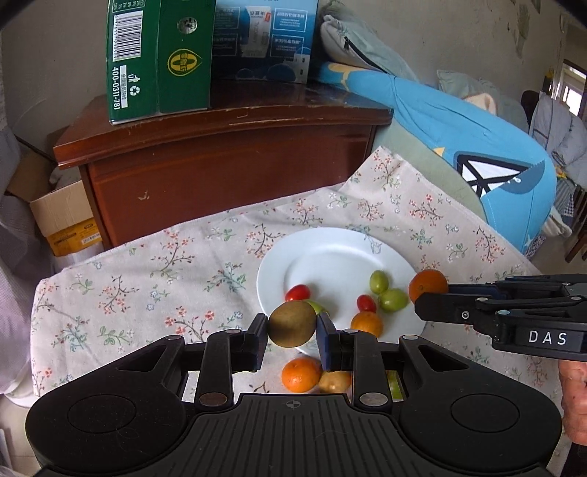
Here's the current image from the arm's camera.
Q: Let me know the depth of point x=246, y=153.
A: approximately 34.4 cm
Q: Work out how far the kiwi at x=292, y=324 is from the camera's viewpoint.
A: approximately 14.1 cm
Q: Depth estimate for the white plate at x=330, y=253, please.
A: approximately 36.4 cm
